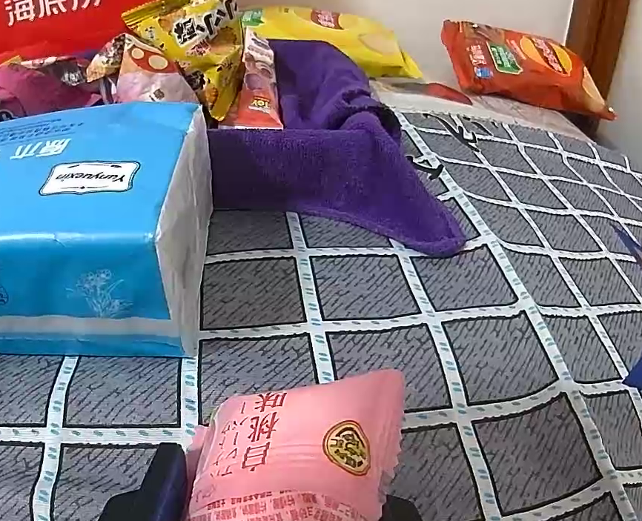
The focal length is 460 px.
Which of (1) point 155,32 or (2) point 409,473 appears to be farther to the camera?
(1) point 155,32

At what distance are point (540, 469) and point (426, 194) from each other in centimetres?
12.1

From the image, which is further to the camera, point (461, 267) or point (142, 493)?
point (461, 267)

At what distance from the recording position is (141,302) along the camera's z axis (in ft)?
0.379

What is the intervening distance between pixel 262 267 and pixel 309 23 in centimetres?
30.1

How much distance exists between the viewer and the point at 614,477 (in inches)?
4.36

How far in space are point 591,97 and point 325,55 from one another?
0.310 metres

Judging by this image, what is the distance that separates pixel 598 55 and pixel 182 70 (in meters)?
0.523

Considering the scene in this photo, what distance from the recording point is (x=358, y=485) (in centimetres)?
8.0

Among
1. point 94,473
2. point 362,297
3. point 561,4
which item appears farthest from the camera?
point 561,4

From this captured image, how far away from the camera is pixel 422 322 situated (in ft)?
0.527

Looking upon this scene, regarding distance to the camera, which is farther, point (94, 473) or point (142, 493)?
point (94, 473)

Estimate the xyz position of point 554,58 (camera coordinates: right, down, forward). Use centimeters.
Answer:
(26.1, -23.2, 42.4)

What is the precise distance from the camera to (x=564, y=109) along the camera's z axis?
0.432 m

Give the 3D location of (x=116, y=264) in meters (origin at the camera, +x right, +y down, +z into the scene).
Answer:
(-0.050, 0.000, 0.105)

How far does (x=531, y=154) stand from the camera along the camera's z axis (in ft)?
0.959

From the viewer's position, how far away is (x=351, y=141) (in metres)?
0.188

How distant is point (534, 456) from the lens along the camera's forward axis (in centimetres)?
12.1

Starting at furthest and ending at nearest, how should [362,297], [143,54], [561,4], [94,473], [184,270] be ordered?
[561,4]
[143,54]
[362,297]
[184,270]
[94,473]

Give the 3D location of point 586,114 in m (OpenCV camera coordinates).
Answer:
(0.300, -0.175, 0.434)

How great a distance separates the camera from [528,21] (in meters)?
0.484

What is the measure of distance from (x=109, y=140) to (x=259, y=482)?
0.110 meters

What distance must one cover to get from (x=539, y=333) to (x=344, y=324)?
0.076 metres
